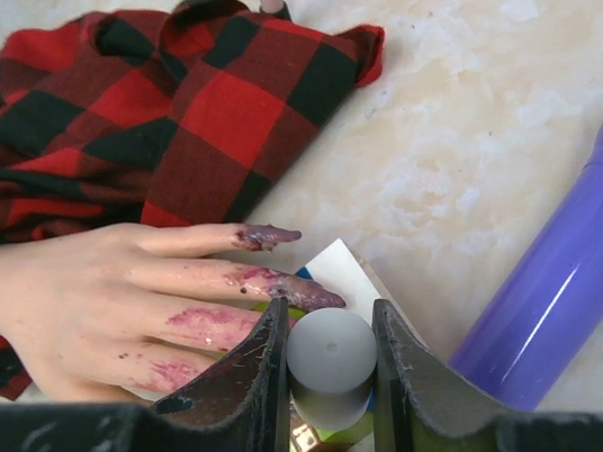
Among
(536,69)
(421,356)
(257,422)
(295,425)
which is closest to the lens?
(257,422)

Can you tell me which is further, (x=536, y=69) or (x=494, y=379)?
(x=536, y=69)

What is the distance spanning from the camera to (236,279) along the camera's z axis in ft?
0.623

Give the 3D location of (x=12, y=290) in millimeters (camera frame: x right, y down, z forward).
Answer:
(-129, 29, 230)

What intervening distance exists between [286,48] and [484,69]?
10.2cm

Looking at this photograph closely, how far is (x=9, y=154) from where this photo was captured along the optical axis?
26.5cm

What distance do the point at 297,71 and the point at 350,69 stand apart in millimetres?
27

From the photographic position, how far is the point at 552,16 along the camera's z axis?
0.233m

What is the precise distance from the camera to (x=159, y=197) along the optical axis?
0.791ft

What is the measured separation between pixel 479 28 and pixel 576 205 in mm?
135

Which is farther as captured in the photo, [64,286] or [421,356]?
[64,286]

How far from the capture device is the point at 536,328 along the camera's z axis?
0.488ft

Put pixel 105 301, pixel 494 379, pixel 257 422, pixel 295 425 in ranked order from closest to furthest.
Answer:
pixel 257 422 < pixel 494 379 < pixel 295 425 < pixel 105 301

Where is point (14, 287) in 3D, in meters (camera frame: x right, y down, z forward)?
(-0.128, 0.028, 0.230)

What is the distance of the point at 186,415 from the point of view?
70mm

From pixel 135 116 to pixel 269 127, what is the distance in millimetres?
74

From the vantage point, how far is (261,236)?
20.3 cm

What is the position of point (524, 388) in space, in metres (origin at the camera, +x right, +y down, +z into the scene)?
(0.072, 0.052, 0.147)

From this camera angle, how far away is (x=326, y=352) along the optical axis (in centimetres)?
11.7

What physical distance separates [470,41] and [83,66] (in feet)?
0.683

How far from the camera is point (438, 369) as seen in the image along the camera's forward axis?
0.295 feet

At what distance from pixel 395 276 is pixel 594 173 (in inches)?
3.63

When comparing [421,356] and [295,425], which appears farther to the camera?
[295,425]
